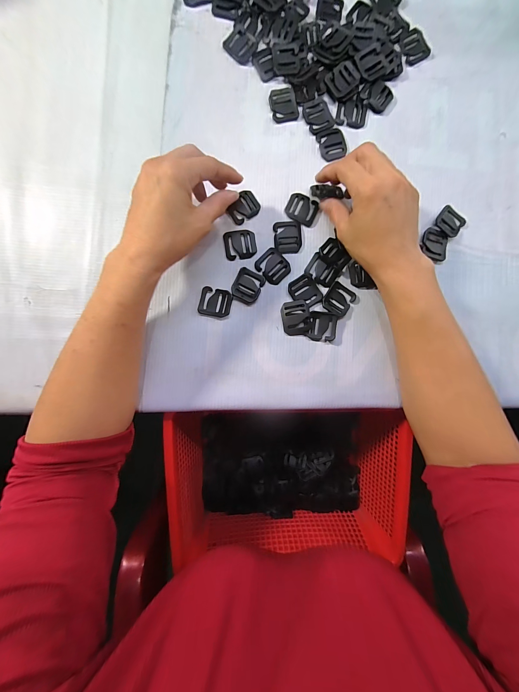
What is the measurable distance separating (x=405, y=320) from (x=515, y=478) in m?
0.160

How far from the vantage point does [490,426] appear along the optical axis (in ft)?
0.781

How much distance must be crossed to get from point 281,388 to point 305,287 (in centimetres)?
11.5

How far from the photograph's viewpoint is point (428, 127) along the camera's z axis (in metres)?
0.314

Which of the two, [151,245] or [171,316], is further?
[171,316]

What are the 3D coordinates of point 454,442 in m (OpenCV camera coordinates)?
(0.180, 0.090, 0.248)

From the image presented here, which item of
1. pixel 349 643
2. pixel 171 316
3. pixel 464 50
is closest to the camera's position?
pixel 349 643

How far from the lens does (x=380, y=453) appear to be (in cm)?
37.9

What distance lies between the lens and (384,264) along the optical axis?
24.7 cm

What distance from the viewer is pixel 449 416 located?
245 mm

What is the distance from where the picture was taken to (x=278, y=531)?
0.392 m

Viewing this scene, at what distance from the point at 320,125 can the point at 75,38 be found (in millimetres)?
295

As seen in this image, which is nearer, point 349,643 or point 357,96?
point 349,643

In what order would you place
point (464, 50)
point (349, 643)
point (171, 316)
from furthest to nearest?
point (464, 50) → point (171, 316) → point (349, 643)

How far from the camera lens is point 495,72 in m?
0.322

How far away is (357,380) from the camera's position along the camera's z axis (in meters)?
0.296

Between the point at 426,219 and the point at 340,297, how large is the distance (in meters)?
0.136

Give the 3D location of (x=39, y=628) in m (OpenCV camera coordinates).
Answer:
(-0.127, 0.163, 0.154)

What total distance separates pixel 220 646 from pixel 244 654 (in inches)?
0.61

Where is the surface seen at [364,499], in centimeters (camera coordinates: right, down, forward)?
(16.5, 24.1, 42.0)

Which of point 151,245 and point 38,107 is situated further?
point 38,107

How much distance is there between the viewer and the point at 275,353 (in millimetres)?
296

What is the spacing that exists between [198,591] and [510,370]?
37.9cm
